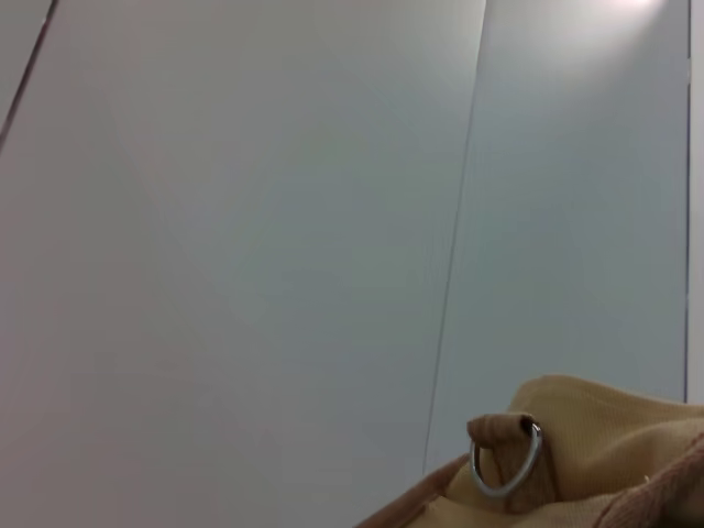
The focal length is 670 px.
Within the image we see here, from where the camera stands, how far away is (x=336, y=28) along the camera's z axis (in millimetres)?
622

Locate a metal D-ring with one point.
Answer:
(506, 463)

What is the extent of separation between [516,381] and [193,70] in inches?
15.52

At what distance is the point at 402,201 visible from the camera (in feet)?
2.03

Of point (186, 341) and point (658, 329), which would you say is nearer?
point (186, 341)

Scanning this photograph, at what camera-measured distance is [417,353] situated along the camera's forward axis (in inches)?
23.29

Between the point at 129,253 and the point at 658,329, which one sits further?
the point at 658,329

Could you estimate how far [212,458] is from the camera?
0.49 metres

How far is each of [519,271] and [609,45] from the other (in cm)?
28.7

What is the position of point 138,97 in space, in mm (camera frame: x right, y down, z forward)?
(-161, -132, 526)

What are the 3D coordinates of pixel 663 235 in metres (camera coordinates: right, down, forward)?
(0.338, -0.033, 0.718)

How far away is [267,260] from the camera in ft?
1.79

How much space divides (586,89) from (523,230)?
182 millimetres

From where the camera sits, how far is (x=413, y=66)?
0.65 m

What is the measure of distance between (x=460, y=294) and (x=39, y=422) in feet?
1.19

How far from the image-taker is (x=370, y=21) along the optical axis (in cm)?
63.9

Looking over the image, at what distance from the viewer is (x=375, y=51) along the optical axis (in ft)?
2.09

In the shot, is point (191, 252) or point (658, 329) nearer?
point (191, 252)
